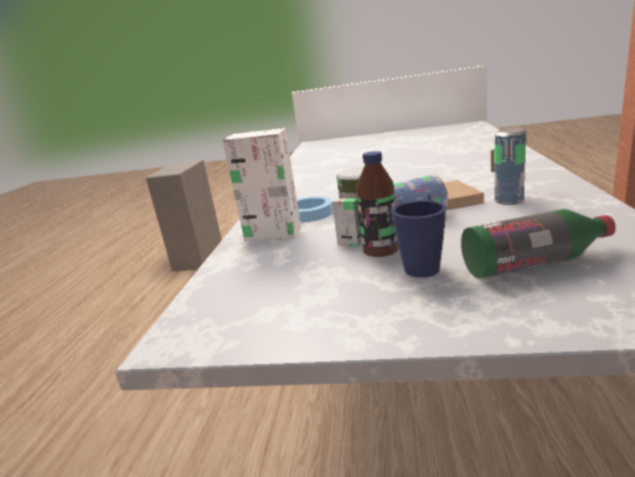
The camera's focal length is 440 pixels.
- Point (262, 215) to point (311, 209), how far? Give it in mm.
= 119
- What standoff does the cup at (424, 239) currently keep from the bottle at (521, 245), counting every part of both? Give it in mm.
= 24
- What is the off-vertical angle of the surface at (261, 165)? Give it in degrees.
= 0
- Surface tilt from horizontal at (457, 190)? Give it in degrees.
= 1
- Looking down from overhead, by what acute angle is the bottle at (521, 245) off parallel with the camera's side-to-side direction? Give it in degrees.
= 10
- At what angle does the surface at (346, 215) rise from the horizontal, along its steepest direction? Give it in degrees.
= 90
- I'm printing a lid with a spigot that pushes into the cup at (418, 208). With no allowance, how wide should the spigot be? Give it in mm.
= 64
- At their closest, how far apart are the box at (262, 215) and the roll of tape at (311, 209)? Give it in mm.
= 31
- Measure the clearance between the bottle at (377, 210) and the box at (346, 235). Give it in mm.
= 14
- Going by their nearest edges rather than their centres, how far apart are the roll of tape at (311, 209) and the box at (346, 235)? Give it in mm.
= 135
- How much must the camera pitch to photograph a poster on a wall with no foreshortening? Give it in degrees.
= 21
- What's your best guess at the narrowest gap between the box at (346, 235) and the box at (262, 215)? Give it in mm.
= 94
